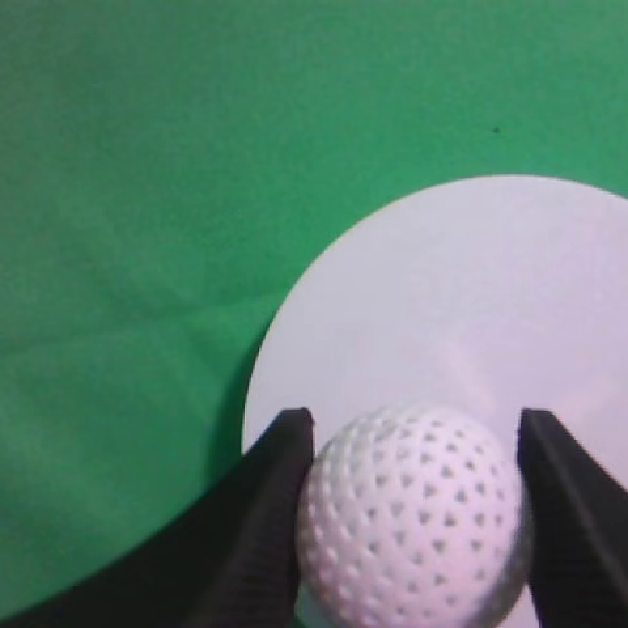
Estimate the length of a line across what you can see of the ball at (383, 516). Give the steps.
True size ≈ 3.6 cm
Opposite edges: (298, 516), (530, 516)
Size in pixels = 530 - 298 = 232 px
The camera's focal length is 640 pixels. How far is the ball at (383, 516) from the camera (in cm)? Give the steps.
Distance from the camera = focal length × true size / size in pixels = 640 × 3.6 / 232 = 9.9 cm
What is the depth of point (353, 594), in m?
0.091
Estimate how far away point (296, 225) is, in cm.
16.8
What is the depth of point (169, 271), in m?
0.175
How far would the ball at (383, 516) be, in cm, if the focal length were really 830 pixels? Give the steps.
Distance from the camera = focal length × true size / size in pixels = 830 × 3.6 / 232 = 12.9 cm
